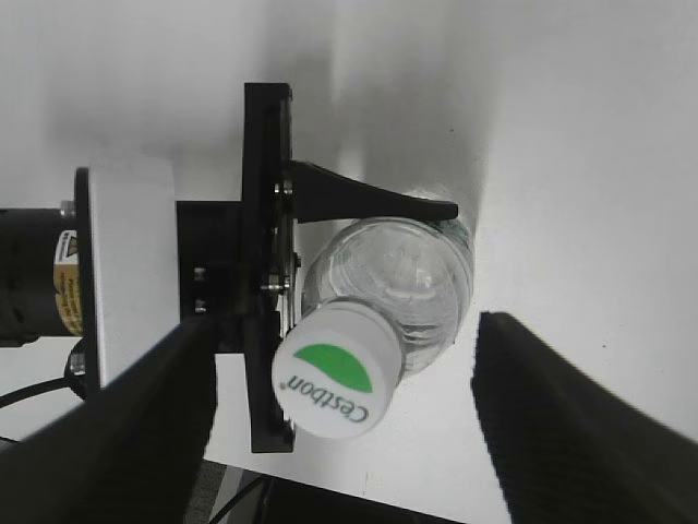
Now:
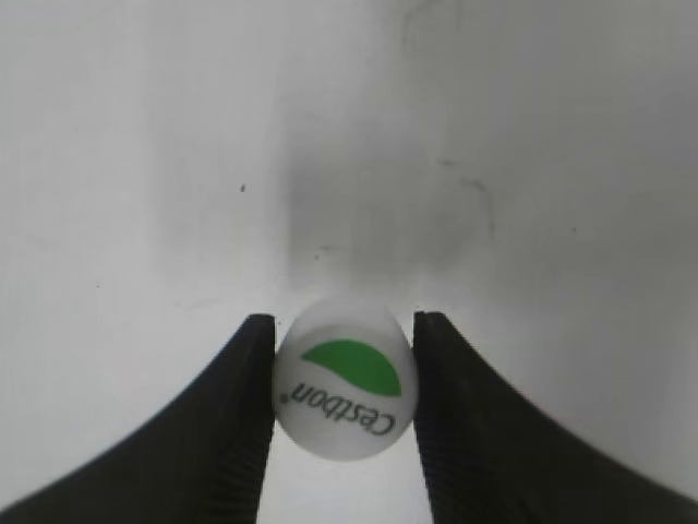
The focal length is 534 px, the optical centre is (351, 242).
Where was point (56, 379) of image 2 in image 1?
[664, 253]
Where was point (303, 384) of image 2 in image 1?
moved
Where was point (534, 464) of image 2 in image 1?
on the gripper
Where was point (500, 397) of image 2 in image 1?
on the gripper
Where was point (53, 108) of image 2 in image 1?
out of view
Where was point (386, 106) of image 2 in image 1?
out of view
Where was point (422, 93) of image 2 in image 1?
out of view
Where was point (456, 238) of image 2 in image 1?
out of view
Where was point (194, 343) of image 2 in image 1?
out of view
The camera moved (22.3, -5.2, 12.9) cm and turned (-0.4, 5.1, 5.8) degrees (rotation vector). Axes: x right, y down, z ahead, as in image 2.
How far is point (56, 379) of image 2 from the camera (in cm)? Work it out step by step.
Match in image 1: (664, 253)
Lens distortion: small
With the camera's turn undone = (664, 253) rotated by (0.4, -5.1, -5.8) degrees = (603, 221)
Parallax in x = 603 - 56 = 547 px
Pixels from centre = 603 - 351 = 252 px
Depth = (focal length * move right - pixels from centre * move ahead) / parallax = (534 * 22.3 - 252 * 12.9) / 547 = (11908.2 - 3250.8) / 547 = 8657.4 / 547 = 15.8 cm
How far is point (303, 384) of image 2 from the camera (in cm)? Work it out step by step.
Match in image 1: it moved, so can't triangulate
Estimated depth ≈ 10.6 cm
